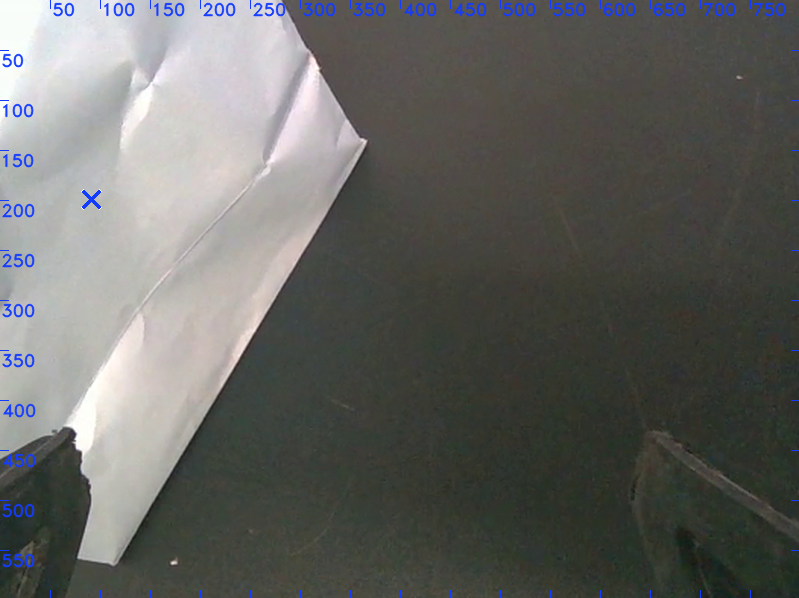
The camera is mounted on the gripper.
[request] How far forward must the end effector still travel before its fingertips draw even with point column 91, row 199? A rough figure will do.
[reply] 9 cm
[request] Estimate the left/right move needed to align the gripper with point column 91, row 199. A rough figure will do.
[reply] left 8 cm
